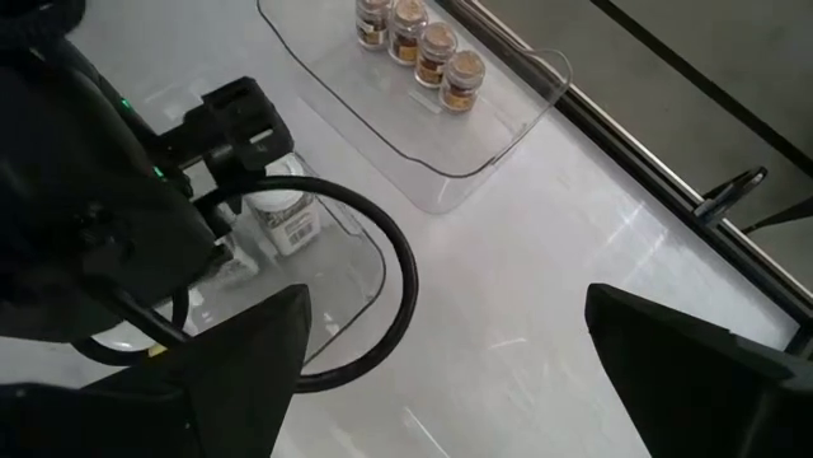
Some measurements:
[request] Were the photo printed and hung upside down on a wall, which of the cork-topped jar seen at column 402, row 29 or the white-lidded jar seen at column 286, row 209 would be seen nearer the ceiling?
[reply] the white-lidded jar
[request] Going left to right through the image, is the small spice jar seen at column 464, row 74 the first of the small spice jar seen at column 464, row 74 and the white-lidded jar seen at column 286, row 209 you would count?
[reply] no
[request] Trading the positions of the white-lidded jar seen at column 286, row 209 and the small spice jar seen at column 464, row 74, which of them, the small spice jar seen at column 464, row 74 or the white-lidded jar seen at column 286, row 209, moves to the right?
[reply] the white-lidded jar
